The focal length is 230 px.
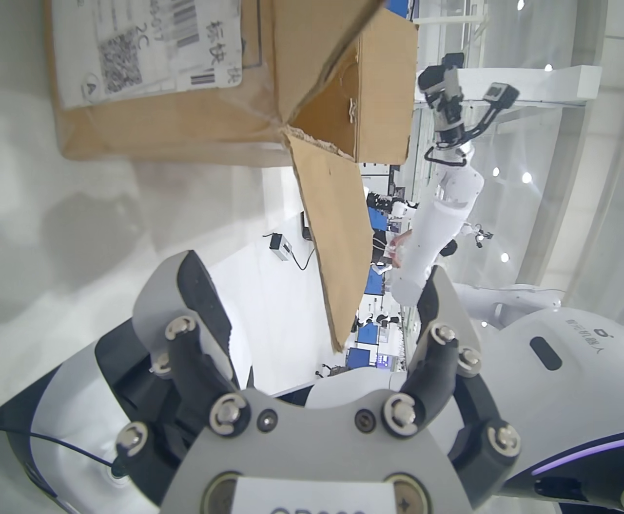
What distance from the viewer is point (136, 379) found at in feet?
1.826

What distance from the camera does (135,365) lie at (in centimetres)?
56.5

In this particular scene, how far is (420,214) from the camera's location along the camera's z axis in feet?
1.857

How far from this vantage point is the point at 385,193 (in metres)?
3.056

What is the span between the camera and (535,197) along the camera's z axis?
15.528 ft

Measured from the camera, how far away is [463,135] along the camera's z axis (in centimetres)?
46.1

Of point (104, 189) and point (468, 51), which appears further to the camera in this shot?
point (468, 51)

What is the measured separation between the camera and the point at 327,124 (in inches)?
15.21

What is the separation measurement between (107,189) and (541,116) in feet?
22.500

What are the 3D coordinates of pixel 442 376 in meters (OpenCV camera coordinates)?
(0.037, 0.037, 0.069)

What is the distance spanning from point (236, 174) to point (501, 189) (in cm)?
702.5

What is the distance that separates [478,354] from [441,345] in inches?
0.58

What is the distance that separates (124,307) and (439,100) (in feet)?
1.954

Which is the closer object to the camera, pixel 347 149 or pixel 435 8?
pixel 347 149

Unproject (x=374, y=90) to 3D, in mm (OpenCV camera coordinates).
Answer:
(90, -271, 370)

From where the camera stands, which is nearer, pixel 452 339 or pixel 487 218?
pixel 452 339

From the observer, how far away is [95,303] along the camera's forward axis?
171 mm
